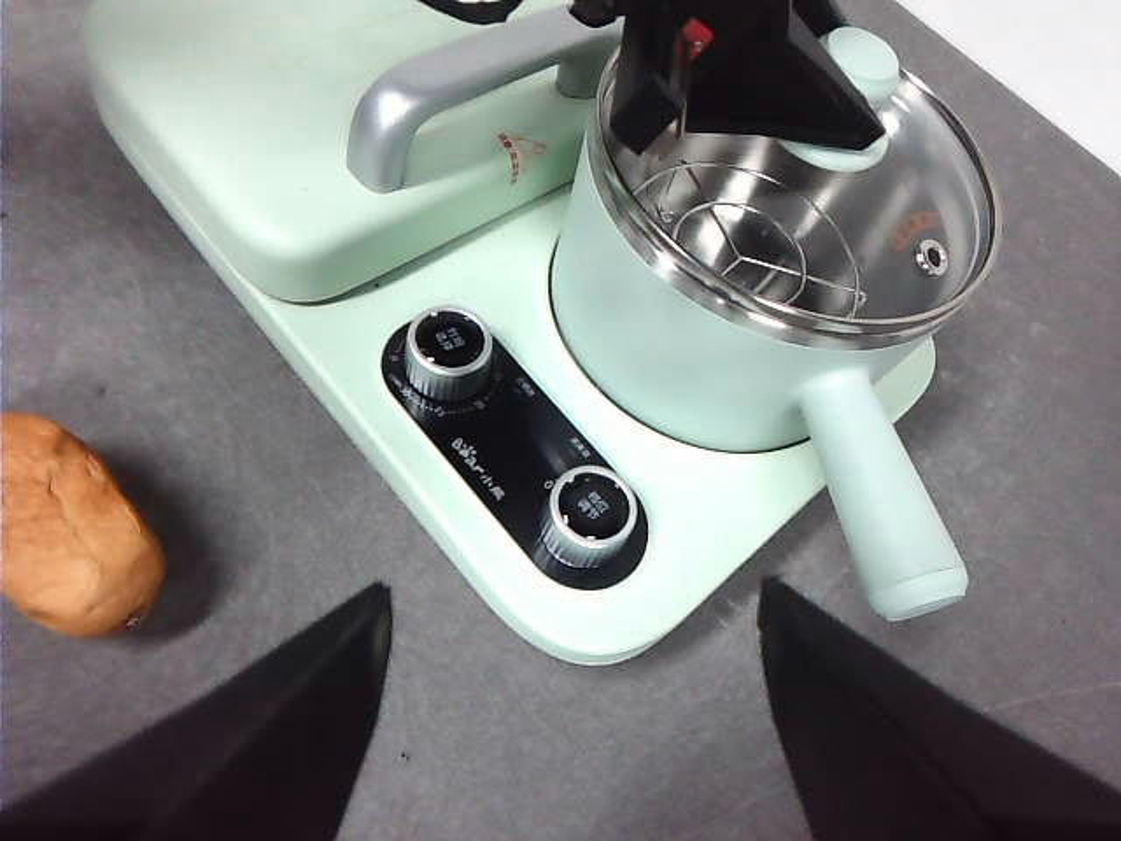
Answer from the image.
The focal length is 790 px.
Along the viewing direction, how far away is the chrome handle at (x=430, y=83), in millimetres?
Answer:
approximately 297 millimetres
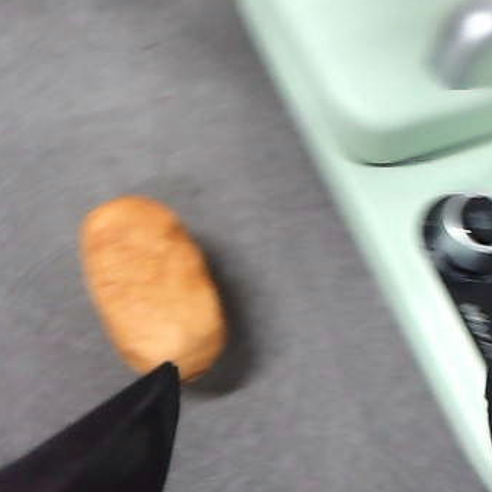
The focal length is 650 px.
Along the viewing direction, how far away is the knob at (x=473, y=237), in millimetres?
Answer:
approximately 295 millimetres
